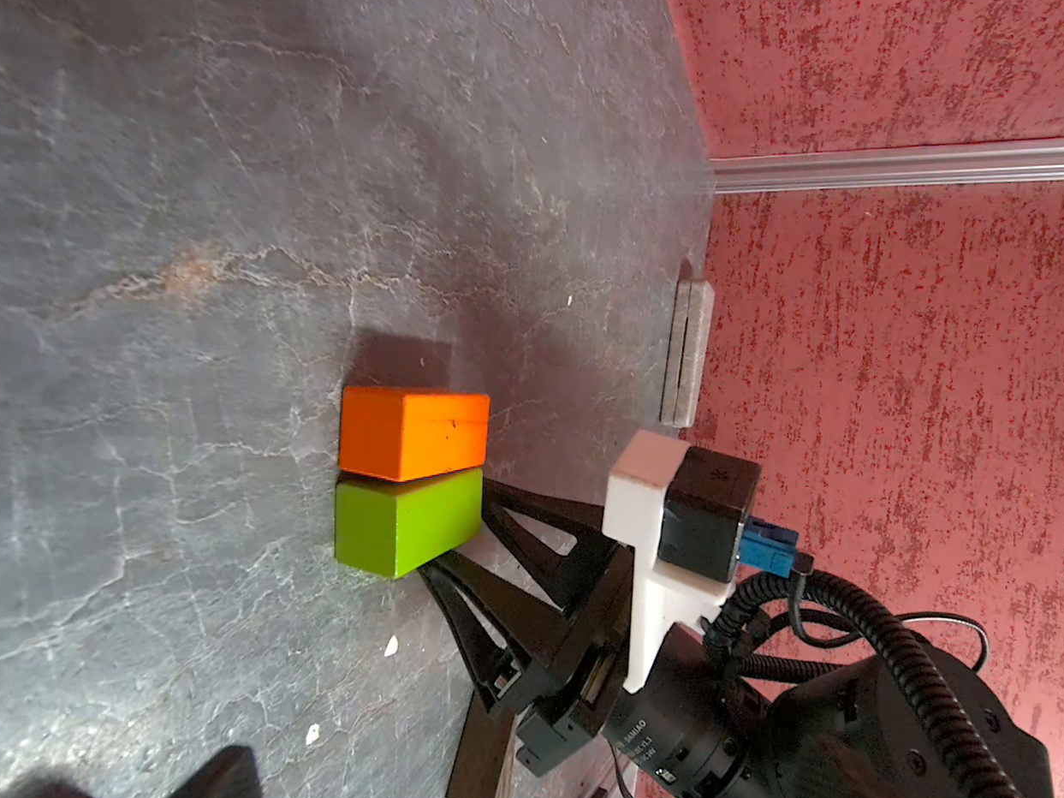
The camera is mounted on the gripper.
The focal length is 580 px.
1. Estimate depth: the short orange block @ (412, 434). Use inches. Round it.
8 inches or so.
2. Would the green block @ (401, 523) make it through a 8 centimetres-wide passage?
yes
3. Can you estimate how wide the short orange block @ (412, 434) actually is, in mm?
31 millimetres or so.
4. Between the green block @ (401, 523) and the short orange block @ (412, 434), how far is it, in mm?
Estimated: 30 millimetres.
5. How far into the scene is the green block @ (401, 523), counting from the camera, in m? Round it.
0.21 metres or so.
